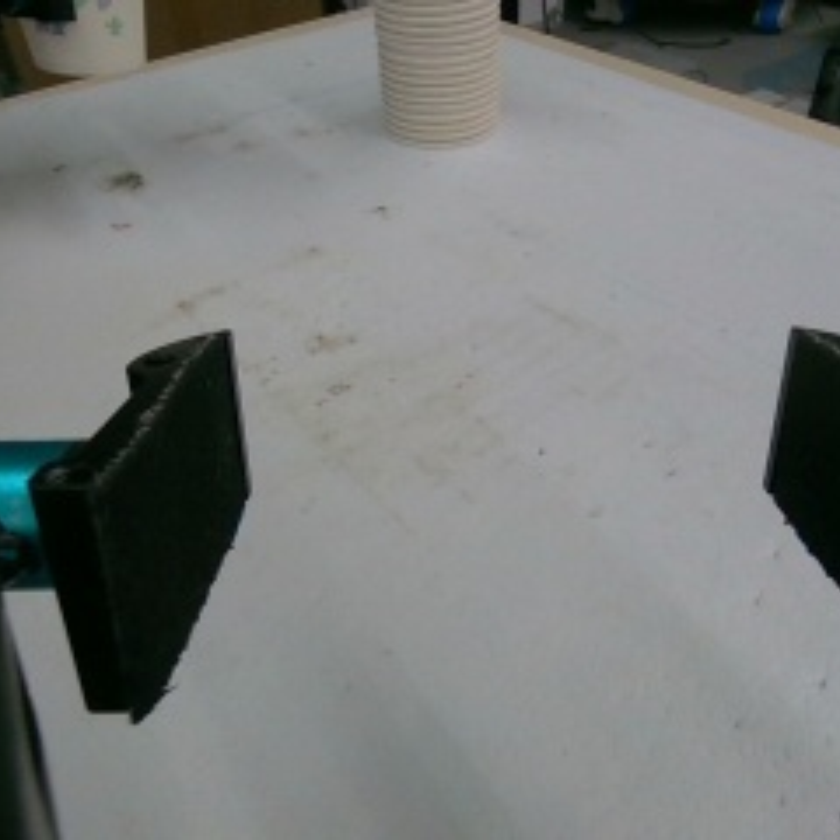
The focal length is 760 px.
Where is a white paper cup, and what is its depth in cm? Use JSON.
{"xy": [96, 43], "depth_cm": 35.9}
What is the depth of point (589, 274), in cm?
35.0
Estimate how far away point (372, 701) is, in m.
0.202
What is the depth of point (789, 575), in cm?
22.7
